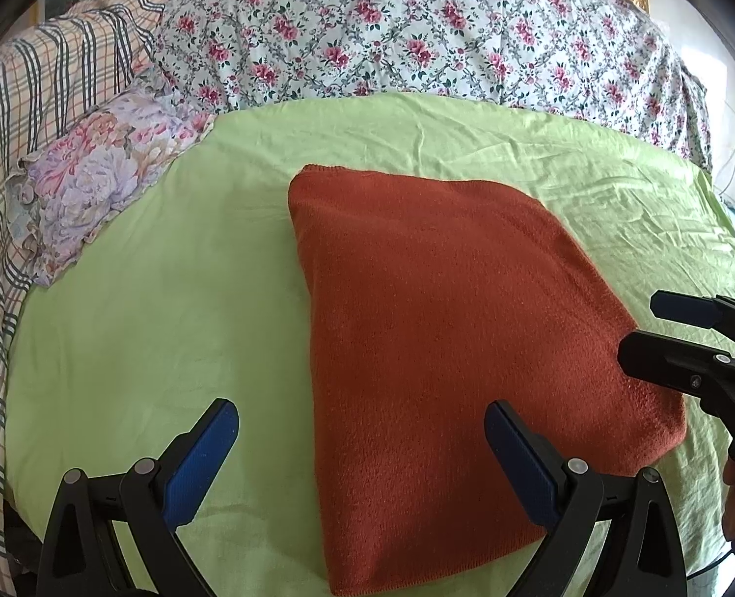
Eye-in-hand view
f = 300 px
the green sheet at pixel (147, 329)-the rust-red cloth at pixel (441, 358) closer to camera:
The rust-red cloth
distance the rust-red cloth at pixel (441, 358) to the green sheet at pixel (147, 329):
0.24 m
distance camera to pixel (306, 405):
0.18 m
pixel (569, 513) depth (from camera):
0.05 m
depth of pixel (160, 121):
0.41 m
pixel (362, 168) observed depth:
0.37 m
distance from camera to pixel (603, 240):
0.27 m
